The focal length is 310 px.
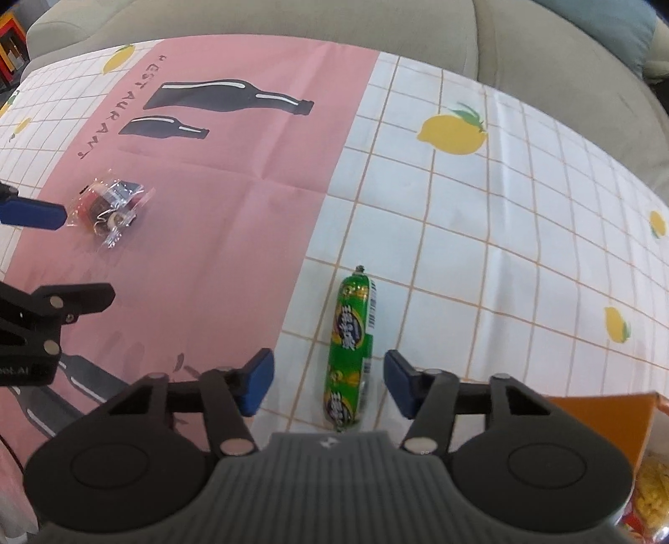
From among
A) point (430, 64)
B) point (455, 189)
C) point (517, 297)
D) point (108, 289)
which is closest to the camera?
point (108, 289)

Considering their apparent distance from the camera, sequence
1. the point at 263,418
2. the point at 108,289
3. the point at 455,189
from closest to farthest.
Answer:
the point at 108,289
the point at 263,418
the point at 455,189

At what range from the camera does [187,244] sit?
0.199 metres

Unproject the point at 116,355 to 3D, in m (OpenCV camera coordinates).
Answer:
(-0.146, 0.050, 0.176)

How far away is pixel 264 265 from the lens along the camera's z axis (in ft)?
0.646

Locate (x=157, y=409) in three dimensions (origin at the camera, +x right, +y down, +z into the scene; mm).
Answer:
(-44, 32, 68)

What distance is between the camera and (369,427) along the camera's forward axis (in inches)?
6.78

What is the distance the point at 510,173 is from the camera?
0.749 ft

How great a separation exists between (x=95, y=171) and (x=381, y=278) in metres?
0.269

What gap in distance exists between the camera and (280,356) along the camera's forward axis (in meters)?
0.182

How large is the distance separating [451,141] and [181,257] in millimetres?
232

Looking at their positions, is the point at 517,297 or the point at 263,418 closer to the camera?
the point at 263,418

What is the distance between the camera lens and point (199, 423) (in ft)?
0.537

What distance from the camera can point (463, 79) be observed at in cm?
26.5

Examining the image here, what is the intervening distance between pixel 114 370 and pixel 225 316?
0.093 metres

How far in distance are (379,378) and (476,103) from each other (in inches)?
10.82

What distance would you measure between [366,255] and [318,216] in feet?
0.137

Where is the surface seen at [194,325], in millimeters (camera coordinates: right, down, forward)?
(-85, 27, 185)

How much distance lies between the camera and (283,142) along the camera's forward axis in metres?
0.225

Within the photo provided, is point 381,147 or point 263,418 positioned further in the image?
point 381,147

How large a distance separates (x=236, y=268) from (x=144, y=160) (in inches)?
5.42

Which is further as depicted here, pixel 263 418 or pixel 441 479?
pixel 263 418

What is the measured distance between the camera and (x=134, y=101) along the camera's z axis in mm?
243
